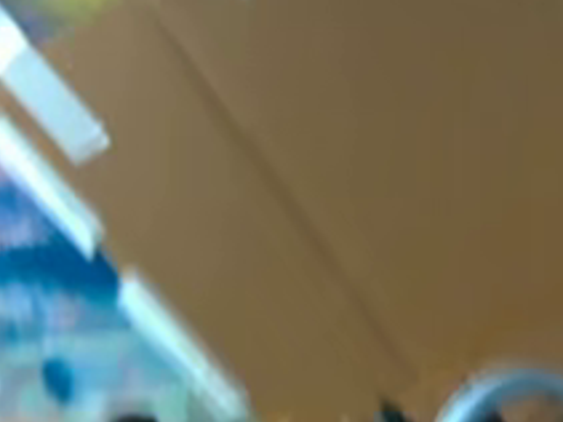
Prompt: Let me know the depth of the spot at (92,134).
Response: ~38.9 inches

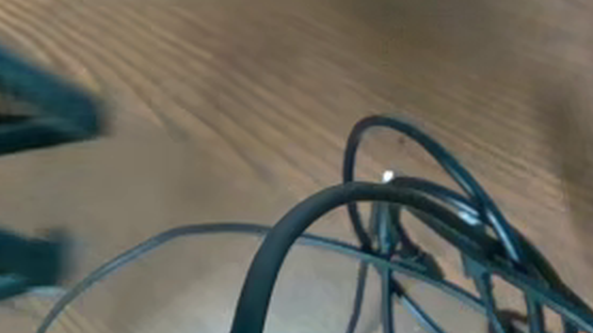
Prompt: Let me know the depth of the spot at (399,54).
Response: ~19.6 inches

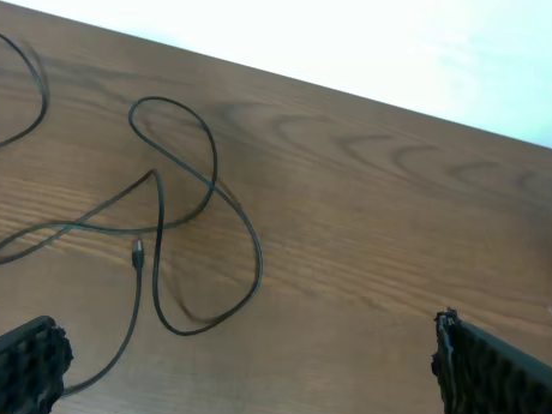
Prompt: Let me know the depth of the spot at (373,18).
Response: ~20.8 inches

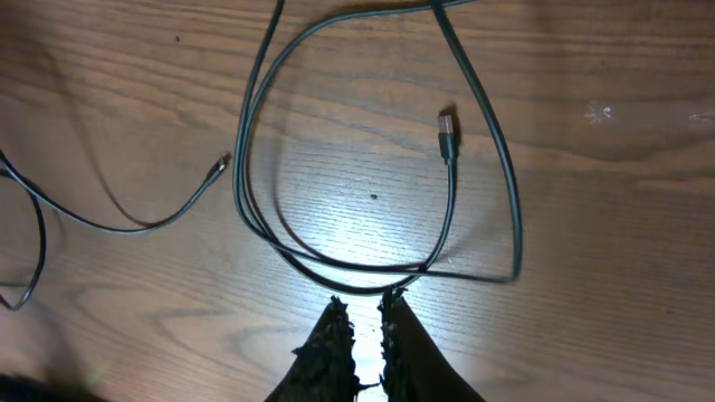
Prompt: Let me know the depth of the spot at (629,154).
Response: ~9.3 inches

